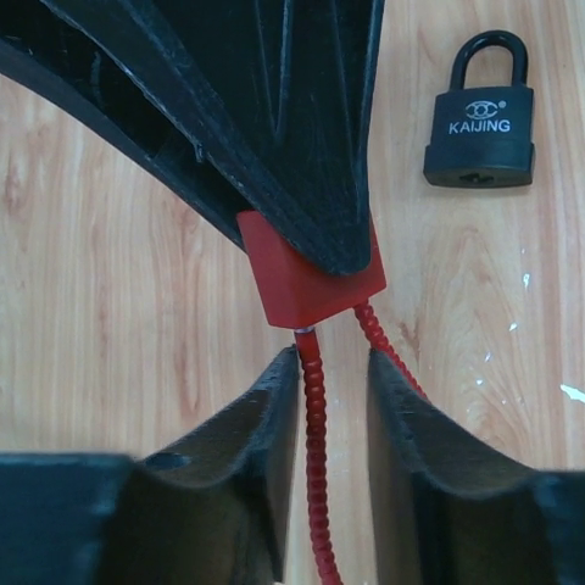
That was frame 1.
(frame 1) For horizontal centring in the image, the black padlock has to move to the left.
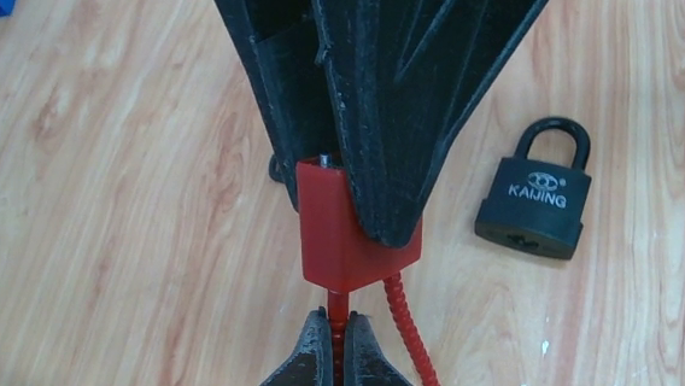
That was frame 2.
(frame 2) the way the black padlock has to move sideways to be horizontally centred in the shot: left.
